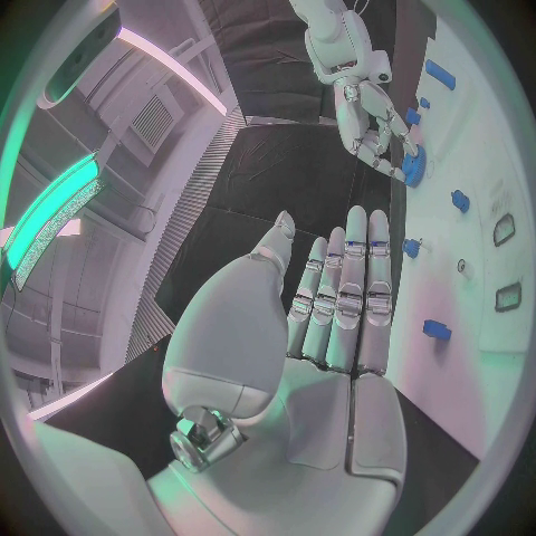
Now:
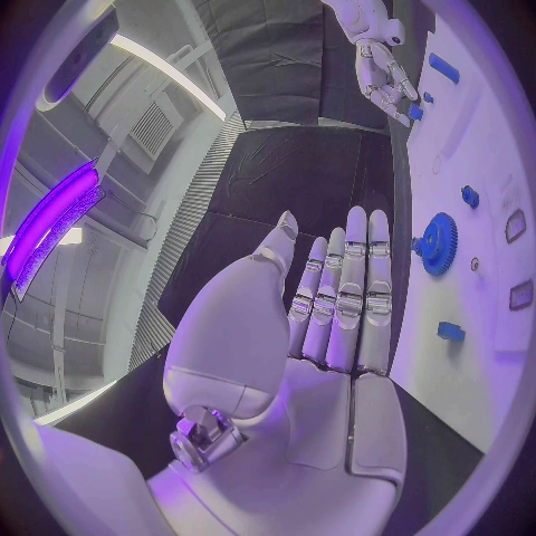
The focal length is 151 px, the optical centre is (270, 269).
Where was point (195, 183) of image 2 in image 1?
[195, 177]
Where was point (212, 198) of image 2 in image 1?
[211, 192]
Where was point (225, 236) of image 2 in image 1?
[223, 230]
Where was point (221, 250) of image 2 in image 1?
[220, 245]
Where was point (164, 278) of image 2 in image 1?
[162, 271]
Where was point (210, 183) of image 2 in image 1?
[209, 178]
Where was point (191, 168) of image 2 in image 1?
[191, 161]
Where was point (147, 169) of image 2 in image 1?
[147, 161]
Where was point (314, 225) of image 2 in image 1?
[313, 223]
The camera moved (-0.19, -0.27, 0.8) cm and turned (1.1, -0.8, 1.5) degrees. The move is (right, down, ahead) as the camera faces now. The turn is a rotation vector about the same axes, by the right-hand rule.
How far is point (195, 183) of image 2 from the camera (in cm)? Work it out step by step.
Match in image 1: (195, 177)
Lens distortion: too large to triangulate
Depth by eye ≈ 156.9 cm
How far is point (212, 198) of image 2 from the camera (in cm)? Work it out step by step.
Match in image 1: (211, 192)
Lens distortion: too large to triangulate
Depth by eye ≈ 132.4 cm
